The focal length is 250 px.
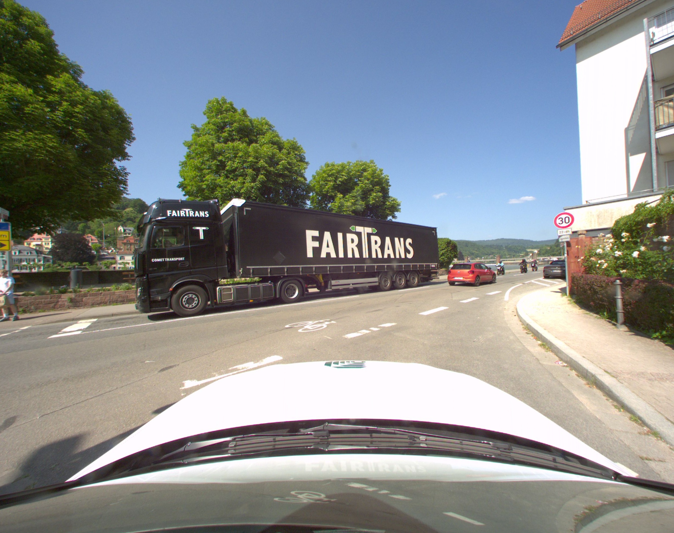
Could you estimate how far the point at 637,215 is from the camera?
22.6ft

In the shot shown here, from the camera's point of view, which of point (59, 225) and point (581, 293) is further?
point (59, 225)

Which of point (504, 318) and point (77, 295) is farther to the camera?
point (77, 295)

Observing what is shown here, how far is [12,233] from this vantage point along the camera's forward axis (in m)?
9.82

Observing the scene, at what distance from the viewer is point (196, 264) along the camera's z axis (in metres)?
8.41

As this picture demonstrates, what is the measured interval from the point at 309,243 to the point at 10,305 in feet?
34.9

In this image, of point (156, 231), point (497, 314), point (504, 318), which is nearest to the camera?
point (504, 318)

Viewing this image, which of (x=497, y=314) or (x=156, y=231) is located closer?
(x=497, y=314)

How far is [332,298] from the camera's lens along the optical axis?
446 inches

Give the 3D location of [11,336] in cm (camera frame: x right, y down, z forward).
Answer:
(-851, 181, 650)

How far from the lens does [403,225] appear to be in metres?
15.5

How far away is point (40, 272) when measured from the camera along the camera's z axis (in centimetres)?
1569

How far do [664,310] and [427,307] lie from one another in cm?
516

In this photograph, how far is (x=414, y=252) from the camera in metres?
16.0

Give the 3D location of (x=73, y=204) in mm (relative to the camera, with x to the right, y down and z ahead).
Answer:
(-13514, -2997, 12704)

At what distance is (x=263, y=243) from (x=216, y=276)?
6.85ft

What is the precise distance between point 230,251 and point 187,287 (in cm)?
217

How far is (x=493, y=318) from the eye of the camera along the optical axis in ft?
21.8

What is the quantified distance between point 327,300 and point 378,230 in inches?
213

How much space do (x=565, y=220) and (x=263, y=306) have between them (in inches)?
462

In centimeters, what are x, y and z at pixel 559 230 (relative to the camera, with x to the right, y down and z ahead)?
(804, -124, 928)

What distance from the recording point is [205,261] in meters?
8.60

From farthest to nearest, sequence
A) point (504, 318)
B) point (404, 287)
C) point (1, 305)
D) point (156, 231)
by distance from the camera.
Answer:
point (404, 287), point (1, 305), point (156, 231), point (504, 318)
